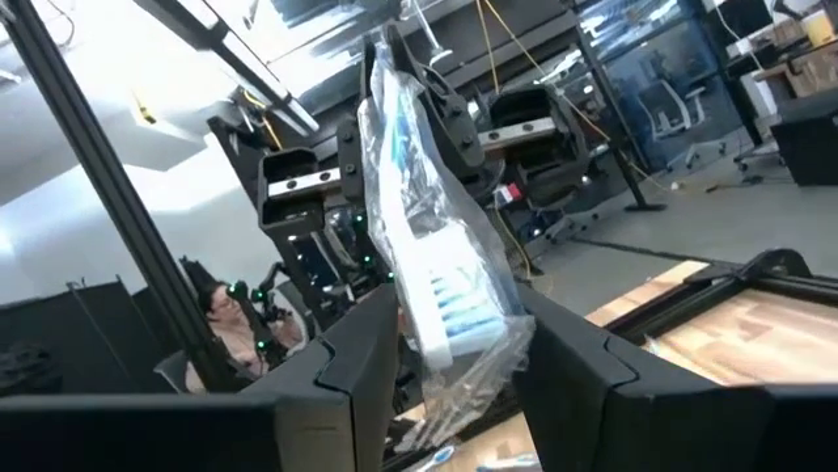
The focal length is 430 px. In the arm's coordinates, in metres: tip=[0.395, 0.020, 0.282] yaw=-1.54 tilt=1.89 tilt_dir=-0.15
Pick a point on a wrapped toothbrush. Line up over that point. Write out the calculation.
Wrapped toothbrush: at (426, 268)
Where the gripper would land: (458, 305)
Gap right in the image ≈ -0.001 m
Gap up in the image ≈ -0.015 m, after correcting for the viewing angle (in raw pixels, the point is above the landing spot)
Image right, in the arm's axes = (cos(yaw), sin(yaw)) = (cos(-1.54), sin(-1.54)) = (0.031, -1.000)
Image up, in the arm's axes = (-sin(yaw), cos(yaw)) = (1.000, 0.031)
Move = gap right × image right + gap up × image up = -0.001 × (0.031, -1.000) + (-0.015) × (1.000, 0.031) = (-0.015, 0.001) m
New position = tip + move = (0.395, 0.020) + (-0.015, 0.001) = (0.380, 0.021) m
Length of the move = √((-0.015)² + 0.001²) = 0.015 m
Lined up before the move (within 0.02 m)? 0.015 < 0.02, so yes
